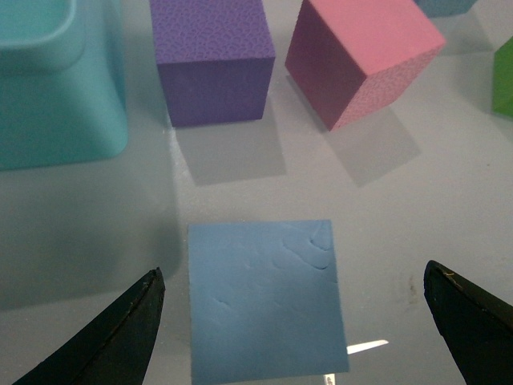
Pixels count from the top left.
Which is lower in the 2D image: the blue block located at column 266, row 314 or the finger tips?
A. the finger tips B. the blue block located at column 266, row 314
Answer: B. the blue block located at column 266, row 314
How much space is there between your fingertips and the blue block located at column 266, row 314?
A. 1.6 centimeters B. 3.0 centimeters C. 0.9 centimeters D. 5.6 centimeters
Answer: B. 3.0 centimeters
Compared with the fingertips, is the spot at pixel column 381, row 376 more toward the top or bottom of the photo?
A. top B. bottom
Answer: B. bottom
